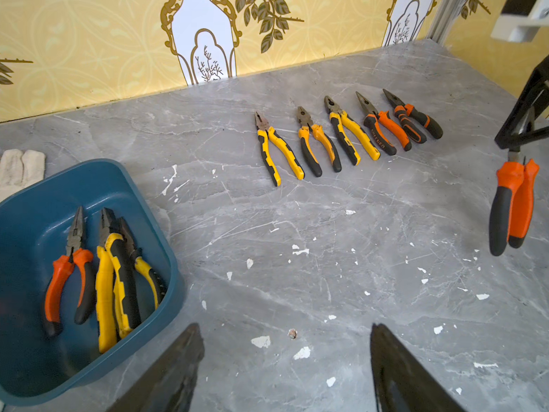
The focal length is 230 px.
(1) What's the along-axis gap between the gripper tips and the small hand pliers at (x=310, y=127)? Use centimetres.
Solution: approximately 39.3 cm
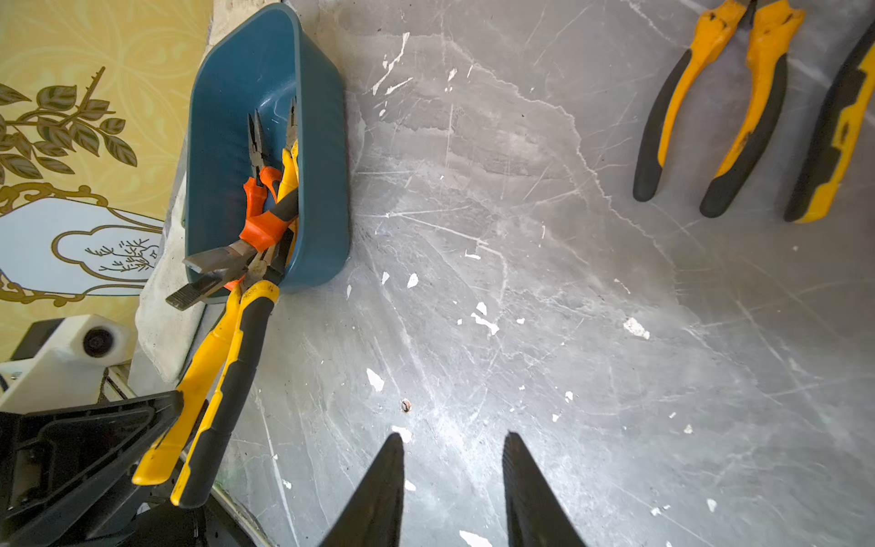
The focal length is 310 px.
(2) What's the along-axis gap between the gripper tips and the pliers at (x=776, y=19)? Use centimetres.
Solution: approximately 14.0 cm
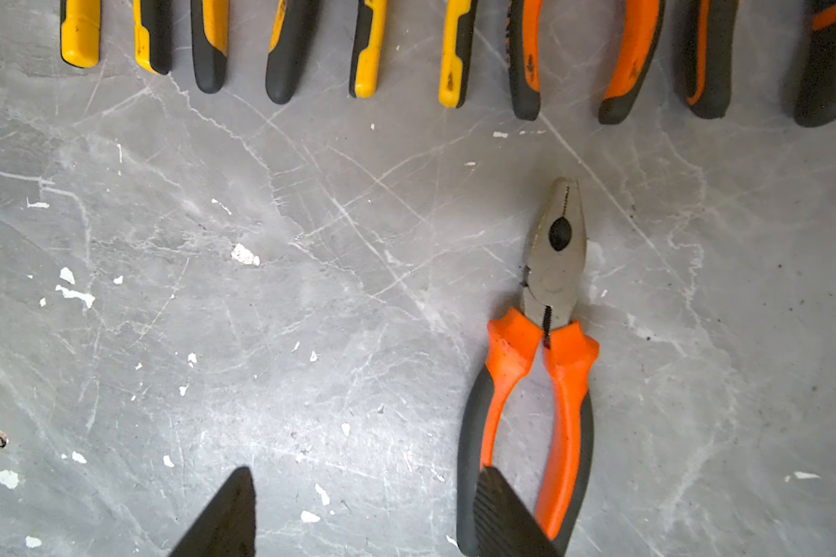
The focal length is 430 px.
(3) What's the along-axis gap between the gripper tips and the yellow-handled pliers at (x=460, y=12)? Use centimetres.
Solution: approximately 13.4 cm
